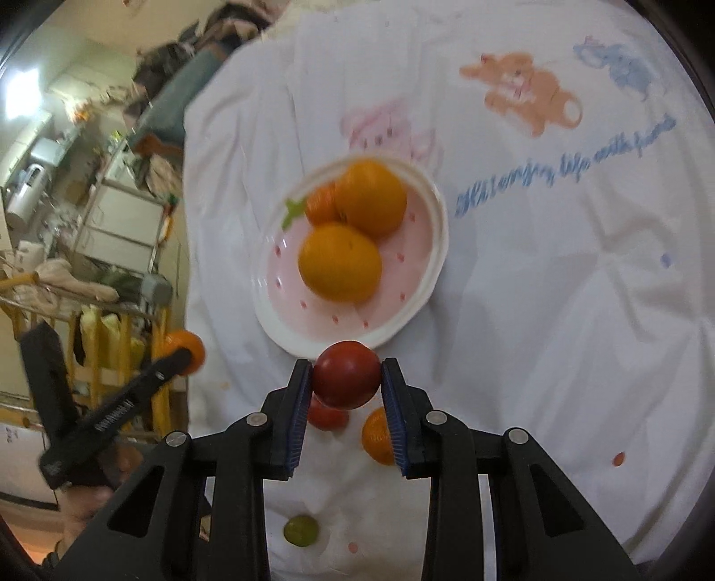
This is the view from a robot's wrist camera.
> how far away is the red tomato located at x=345, y=374 from the camera in this shot
(Unit: metres) No need to be exact. Leave out the unit.
0.12
> how far away is the spot at x=535, y=235 from the camera in this shot
(Unit: metres) No need to be exact. Leave out the unit.
0.15
> how far away is the spot at x=128, y=208 from the camera in this shot
(Unit: metres) No need to be exact. Leave out the unit.
1.83
> how far away is the green grape located at x=302, y=530 from the camera in this shot
(Unit: metres) No need to be exact. Leave out the unit.
0.17
> how far away is the spot at x=358, y=140 from the camera in this shot
(Unit: metres) No need to be exact. Leave out the unit.
0.27
> how far away is the spot at x=145, y=341 from the camera in this shot
(Unit: metres) No need to be exact. Leave out the unit.
1.56
> farther from camera: the spot at x=225, y=156 or the spot at x=393, y=527?
spot at x=225, y=156
